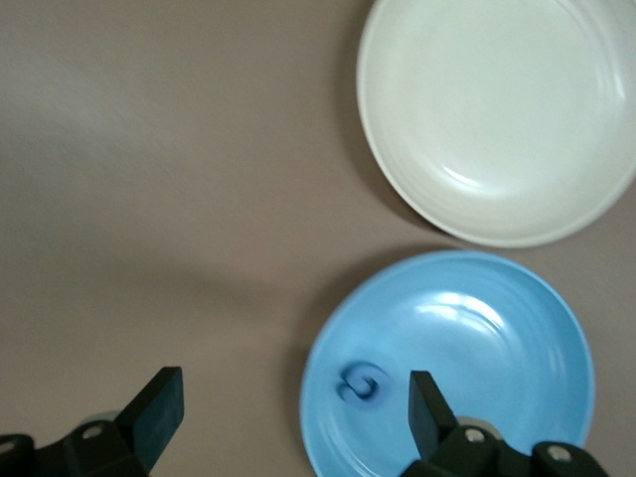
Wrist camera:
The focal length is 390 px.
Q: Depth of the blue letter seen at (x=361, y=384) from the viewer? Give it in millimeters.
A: 258 mm or so.
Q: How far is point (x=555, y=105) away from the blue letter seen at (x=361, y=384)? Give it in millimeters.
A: Straight line: 233 mm.
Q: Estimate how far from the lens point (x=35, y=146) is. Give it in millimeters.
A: Approximately 236 mm.
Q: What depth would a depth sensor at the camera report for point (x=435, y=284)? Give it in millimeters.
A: Point (x=435, y=284) sits about 260 mm away.
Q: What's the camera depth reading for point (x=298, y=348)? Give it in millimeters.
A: Point (x=298, y=348) sits about 262 mm away.
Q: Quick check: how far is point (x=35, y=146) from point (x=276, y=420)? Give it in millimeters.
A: I get 235 mm.
